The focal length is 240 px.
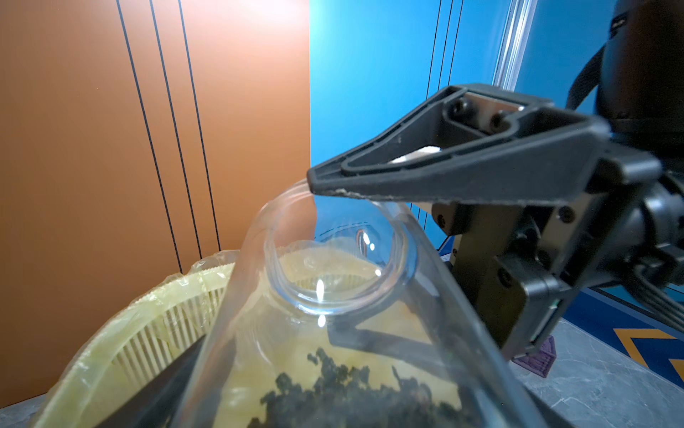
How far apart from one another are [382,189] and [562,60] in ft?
2.64

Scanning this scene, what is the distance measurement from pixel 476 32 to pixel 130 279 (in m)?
0.93

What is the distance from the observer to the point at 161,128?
0.38 meters

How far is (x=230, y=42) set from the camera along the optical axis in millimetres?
388

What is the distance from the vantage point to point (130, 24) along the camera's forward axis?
1.082 ft

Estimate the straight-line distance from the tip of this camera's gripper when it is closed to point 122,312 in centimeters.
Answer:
17.4

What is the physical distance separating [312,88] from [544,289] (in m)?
0.47

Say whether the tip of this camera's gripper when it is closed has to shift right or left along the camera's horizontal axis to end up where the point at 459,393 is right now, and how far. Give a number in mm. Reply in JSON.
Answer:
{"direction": "right", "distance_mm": 41}

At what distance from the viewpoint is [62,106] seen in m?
0.33

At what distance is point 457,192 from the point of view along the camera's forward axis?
2.73 inches

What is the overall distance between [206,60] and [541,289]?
18.82 inches

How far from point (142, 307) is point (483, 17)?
0.85m

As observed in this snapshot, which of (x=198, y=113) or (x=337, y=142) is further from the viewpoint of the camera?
(x=337, y=142)

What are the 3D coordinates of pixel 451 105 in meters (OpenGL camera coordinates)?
(0.048, 0.040, -0.097)

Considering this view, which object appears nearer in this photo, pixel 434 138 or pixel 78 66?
pixel 434 138

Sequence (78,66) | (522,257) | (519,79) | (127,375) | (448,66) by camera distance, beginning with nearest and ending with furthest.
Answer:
(522,257)
(127,375)
(78,66)
(448,66)
(519,79)

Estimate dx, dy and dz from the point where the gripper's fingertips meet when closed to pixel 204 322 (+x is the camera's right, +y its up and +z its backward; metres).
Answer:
(-0.121, -0.047, -0.127)

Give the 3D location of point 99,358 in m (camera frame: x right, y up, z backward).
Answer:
(-0.148, -0.088, -0.150)

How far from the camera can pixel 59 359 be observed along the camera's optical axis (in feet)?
1.38

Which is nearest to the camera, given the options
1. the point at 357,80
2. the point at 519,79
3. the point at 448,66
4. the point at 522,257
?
the point at 522,257

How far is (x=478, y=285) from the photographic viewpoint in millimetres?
110

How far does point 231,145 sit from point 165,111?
10.4 cm

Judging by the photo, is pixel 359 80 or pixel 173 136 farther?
pixel 359 80

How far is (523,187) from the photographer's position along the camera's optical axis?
0.07 meters

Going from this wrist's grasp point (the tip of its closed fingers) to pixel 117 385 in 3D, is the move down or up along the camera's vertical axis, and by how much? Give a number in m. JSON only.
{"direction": "down", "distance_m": 0.057}

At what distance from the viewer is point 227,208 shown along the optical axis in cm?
47.2

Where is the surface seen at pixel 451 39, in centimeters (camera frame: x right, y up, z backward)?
(28.6, 38.9, -58.0)
